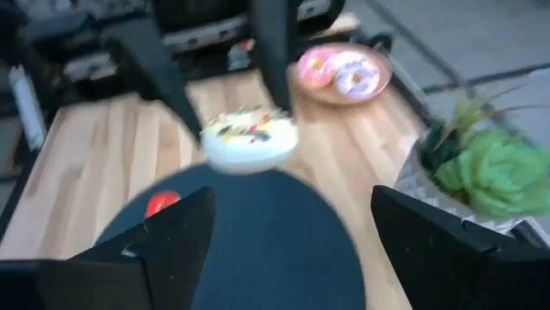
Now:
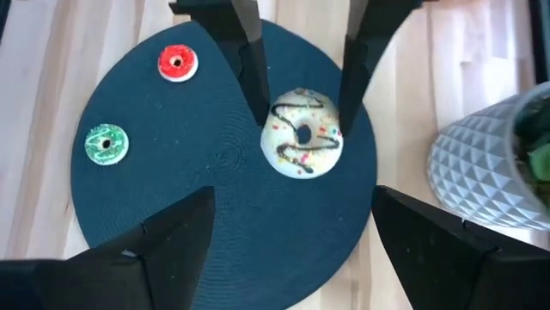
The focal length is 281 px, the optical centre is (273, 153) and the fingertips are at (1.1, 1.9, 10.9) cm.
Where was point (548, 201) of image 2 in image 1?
[473, 206]
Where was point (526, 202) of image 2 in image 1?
[460, 210]
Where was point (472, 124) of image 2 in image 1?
[401, 175]
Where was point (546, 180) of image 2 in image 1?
[458, 188]
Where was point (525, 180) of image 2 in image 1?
[449, 195]
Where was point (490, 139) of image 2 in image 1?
[413, 178]
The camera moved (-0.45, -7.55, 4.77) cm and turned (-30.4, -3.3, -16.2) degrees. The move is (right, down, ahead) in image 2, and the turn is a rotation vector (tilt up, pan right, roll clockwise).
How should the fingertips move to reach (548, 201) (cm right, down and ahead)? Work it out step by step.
Match in image 1: (473, 206)
Lens distortion: small
Corrected for the turn = (473, 206) rotated by (30.4, 3.3, 16.2) degrees = (494, 114)
Disparity in y = 114 - 201 = -87 px
Pixels from centre = 114 - 153 = -39 px
Depth = (focal length · move down - pixels from centre · move ahead) / disparity = (281 · (-7.55) - (-39) · 4.77) / (-87) = (-2121.55 - (-186.03)) / (-87) = -1935.52 / (-87) = 22.2 cm
Right of the camera ≈ 22.1 cm
Down from the camera ≈ 3.9 cm
Offset = (right, down, depth) - fingertips = (22.1, 3.9, 22.2) - (1.1, 1.9, 10.9) = (21.0, 2.0, 11.3) cm
Between the fingers? no
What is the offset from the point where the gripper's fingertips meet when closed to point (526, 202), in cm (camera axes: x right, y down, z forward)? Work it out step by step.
Match in image 1: (460, 210)
Lens distortion: small
Corrected for the turn = (460, 210) rotated by (30.4, 3.3, 16.2) degrees = (479, 114)
Disparity in y = 114 - 202 = -88 px
Pixels from centre = 114 - 153 = -39 px
Depth = (focal length · move down - pixels from centre · move ahead) / disparity = (281 · (-7.55) - (-39) · 4.77) / (-88) = (-2121.55 - (-186.03)) / (-88) = -1935.52 / (-88) = 22.0 cm
Right of the camera ≈ 20.2 cm
Down from the camera ≈ 3.9 cm
Offset = (right, down, depth) - fingertips = (20.2, 3.9, 22.0) - (1.1, 1.9, 10.9) = (19.1, 2.0, 11.1) cm
Between the fingers? no
